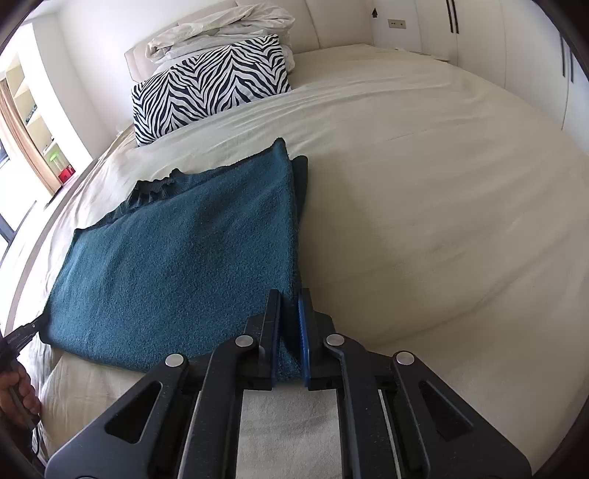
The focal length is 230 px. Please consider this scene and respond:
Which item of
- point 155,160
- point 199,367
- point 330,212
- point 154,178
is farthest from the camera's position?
point 155,160

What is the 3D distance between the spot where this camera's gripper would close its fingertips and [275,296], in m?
0.01

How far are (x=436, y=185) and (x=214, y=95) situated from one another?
0.67 meters

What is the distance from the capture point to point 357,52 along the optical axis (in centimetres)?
84.7

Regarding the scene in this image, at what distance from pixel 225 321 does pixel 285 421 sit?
0.269 ft

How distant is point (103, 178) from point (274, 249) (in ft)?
2.49

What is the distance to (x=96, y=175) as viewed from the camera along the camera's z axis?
0.65 meters

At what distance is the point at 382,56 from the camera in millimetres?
710

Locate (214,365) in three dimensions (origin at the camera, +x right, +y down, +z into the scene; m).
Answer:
(-0.024, 0.042, 0.064)

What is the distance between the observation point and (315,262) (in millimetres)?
183

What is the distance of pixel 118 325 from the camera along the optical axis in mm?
170

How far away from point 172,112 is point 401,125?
2.242 ft

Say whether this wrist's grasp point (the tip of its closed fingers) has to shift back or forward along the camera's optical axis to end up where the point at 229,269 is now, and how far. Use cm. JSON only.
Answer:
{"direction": "forward", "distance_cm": 4.5}

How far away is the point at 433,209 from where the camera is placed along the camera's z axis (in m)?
0.18

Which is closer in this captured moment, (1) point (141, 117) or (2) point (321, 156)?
(2) point (321, 156)

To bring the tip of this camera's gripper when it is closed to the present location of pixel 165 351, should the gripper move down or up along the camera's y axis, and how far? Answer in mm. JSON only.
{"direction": "down", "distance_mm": 52}

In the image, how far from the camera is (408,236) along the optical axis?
0.17 m

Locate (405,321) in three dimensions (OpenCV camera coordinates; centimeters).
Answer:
(8.1, 5.7, 13.3)

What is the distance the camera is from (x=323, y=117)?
1.150 ft

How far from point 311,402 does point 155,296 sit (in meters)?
0.16

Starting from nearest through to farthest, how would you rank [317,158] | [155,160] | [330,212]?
[330,212] < [317,158] < [155,160]

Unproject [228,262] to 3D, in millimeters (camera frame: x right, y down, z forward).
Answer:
(-47, 20, 179)

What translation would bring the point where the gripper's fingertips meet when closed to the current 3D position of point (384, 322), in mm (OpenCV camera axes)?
(66, 21, 8)

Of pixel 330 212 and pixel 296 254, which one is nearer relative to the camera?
pixel 296 254

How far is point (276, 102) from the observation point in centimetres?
47.8

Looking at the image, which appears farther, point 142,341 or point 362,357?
point 142,341

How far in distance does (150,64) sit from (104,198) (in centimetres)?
155.9
